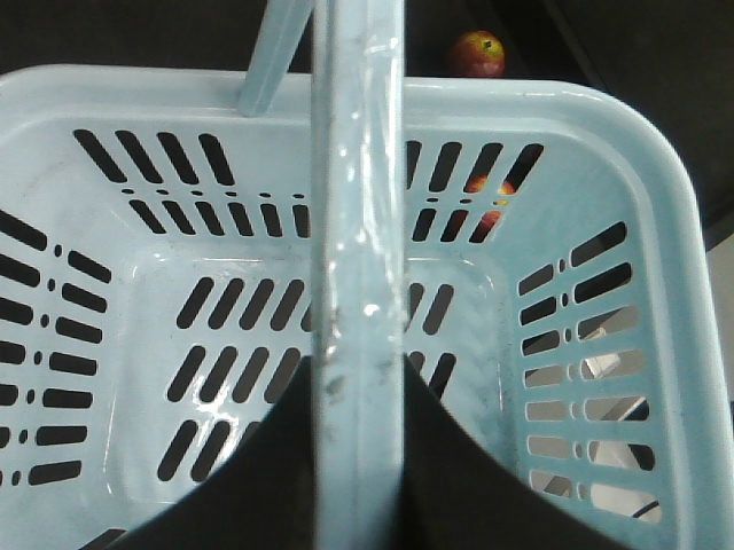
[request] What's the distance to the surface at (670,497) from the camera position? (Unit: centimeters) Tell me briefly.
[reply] In this image, the depth of the surface at (670,497) is roughly 18.3 centimeters.
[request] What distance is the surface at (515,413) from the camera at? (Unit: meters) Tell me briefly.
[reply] The estimated depth of the surface at (515,413) from the camera is 0.298 meters.
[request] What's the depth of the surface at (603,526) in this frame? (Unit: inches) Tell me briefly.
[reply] Measured from the camera, the surface at (603,526) is 8.7 inches away.
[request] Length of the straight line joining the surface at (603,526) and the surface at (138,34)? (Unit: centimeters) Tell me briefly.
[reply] The 3D distance between the surface at (603,526) and the surface at (138,34) comes to 60.2 centimeters.
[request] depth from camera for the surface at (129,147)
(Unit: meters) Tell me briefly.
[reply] From the viewpoint of this photo, the surface at (129,147) is 0.242 meters away.
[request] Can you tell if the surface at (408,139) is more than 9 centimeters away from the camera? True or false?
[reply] True
